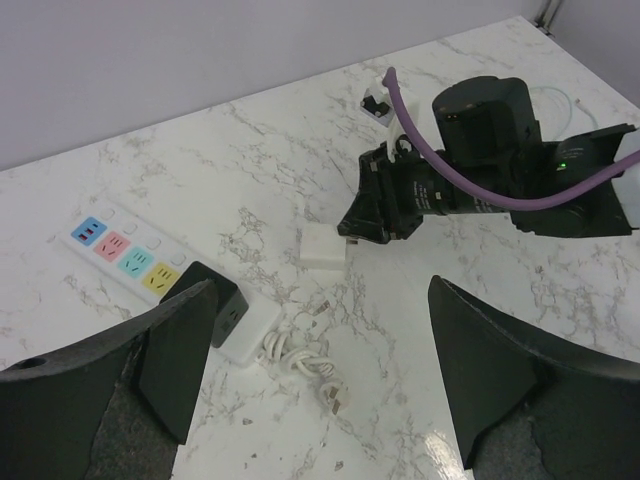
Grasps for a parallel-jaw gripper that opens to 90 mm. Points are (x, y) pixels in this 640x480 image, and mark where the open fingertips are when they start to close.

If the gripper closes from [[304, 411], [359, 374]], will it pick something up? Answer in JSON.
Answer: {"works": true}

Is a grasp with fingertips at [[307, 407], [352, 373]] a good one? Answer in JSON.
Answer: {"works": true}

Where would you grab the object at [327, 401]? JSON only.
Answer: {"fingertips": [[316, 411], [354, 382]]}

